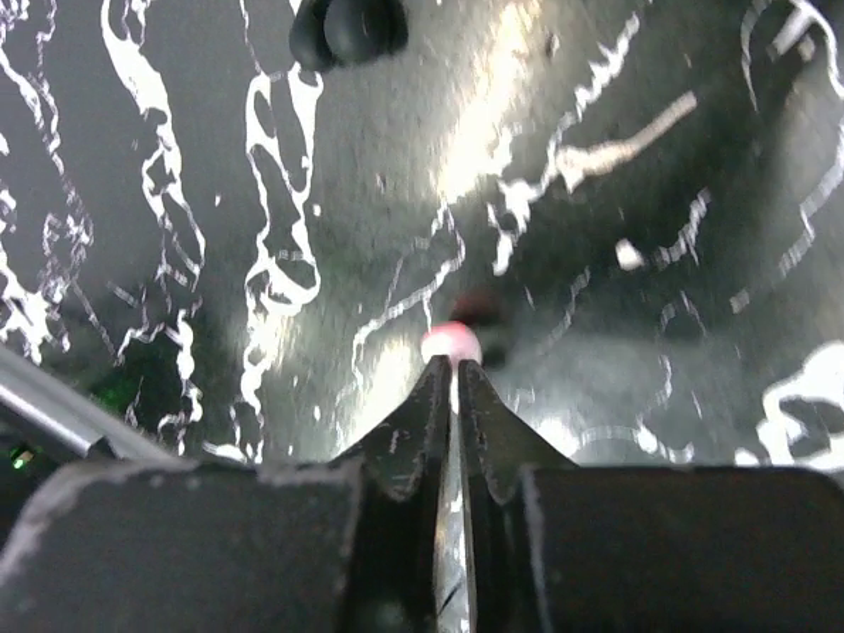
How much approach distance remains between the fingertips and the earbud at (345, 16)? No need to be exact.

5 cm.

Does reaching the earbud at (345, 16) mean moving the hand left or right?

Left.

